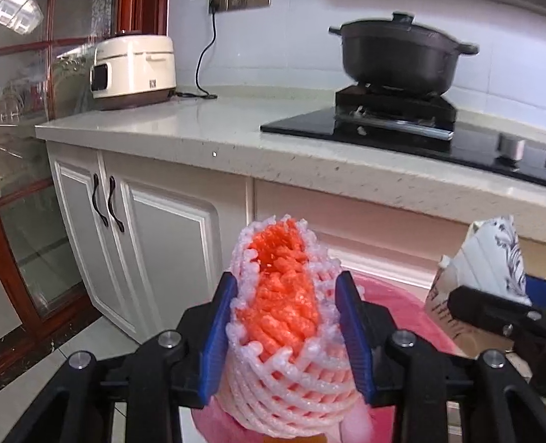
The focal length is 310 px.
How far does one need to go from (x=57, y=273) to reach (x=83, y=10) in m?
1.044

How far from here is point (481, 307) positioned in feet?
0.385

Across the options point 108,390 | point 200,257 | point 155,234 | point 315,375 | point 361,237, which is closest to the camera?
point 108,390

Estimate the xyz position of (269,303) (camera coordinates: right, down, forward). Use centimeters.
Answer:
(-0.1, 3.0, 11.2)

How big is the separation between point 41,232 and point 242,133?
1.009 m

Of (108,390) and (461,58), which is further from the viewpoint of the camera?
(461,58)

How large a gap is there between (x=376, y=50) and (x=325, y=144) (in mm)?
224

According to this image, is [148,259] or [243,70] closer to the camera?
[148,259]

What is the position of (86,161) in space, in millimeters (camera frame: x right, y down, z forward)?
(-430, -131, 610)

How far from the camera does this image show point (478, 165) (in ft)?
0.973

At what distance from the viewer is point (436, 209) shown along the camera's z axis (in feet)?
0.896

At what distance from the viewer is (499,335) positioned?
104mm

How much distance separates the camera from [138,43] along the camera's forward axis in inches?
29.31

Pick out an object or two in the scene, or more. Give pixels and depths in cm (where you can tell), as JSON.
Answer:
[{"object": "rice cooker", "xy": [132, 73], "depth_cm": 76.6}, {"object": "red-framed glass door", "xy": [12, 126]}, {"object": "white kitchen counter", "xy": [237, 136], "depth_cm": 40.0}]

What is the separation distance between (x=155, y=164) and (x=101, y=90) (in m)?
0.512

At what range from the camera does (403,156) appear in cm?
32.7

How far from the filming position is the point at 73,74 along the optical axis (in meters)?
0.890

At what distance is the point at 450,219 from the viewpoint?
287 millimetres
